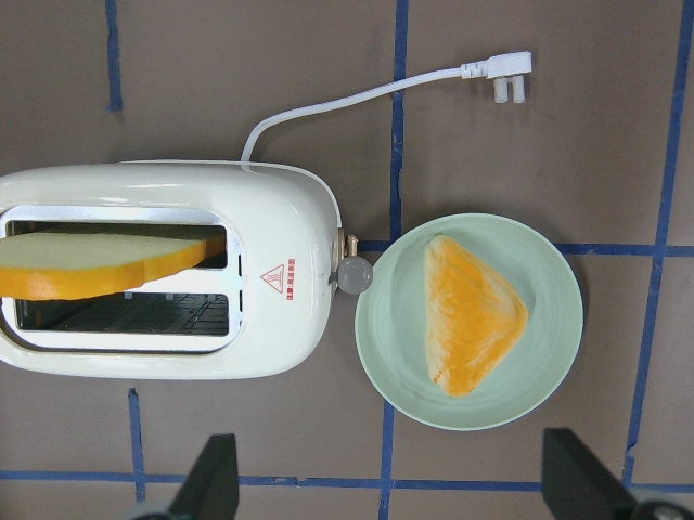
[request] If the robot clears objects from right to left in the image, which does it pick first, the white toaster or the grey knob?
[reply] The grey knob
[request] Which should a helper touch first if told to work through the objects from right to left in this photo, the grey knob or the white toaster?
[reply] The grey knob
